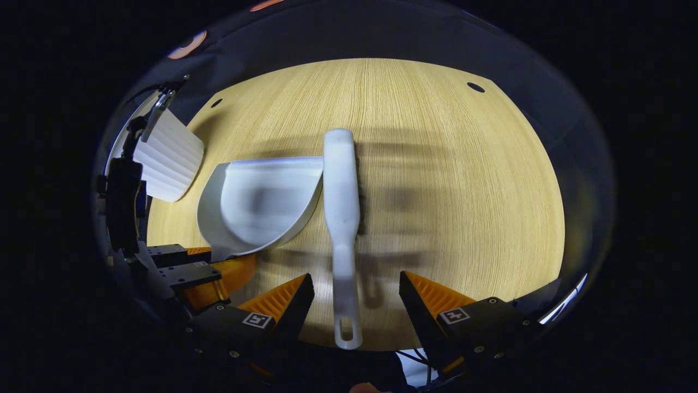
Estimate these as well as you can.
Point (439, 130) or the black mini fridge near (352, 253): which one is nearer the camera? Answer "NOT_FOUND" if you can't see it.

NOT_FOUND

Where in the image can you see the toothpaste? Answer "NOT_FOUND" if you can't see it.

NOT_FOUND

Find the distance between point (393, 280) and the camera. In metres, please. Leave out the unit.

0.172

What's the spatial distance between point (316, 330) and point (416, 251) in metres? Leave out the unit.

0.170

